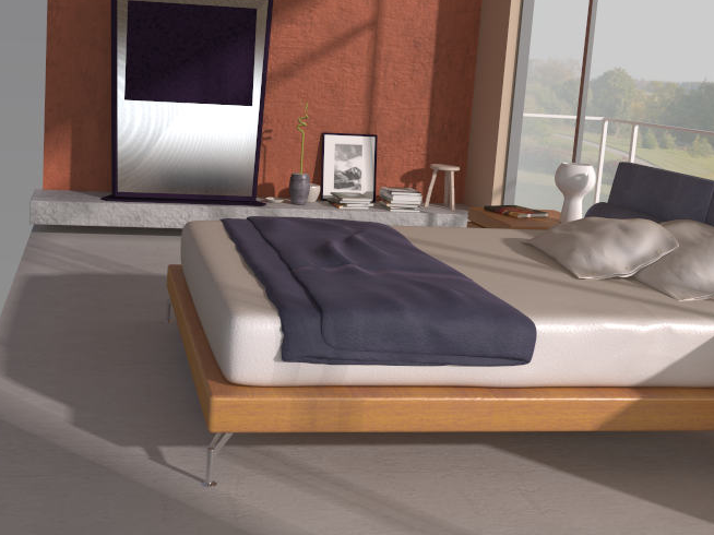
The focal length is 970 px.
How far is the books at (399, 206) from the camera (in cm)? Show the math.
Endpoints: (379, 204), (419, 205)
Real span ≈ 31.9 cm
Span in the image = √((419 − 379)² + (205 − 204)²) = 40 px
Depth = focal length × real span / span in the image = 970 × 31.9 / 40 = 773.6 cm
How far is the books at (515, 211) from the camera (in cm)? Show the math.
Endpoints: (483, 208), (548, 215)
Real span ≈ 38.7 cm
Span in the image = √((548 − 483)² + (215 − 208)²) = 65 px
Depth = focal length × real span / span in the image = 970 × 38.7 / 65 = 577.5 cm
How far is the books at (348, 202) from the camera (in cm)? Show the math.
Endpoints: (329, 201), (373, 202)
Real span ≈ 34.9 cm
Span in the image = √((373 − 329)² + (202 − 201)²) = 44 px
Depth = focal length × real span / span in the image = 970 × 34.9 / 44 = 769.4 cm
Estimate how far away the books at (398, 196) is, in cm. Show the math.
Endpoints: (380, 194), (422, 196)
Real span ≈ 33.5 cm
Span in the image = √((422 − 380)² + (196 − 194)²) = 42 px
Depth = focal length × real span / span in the image = 970 × 33.5 / 42 = 773.7 cm
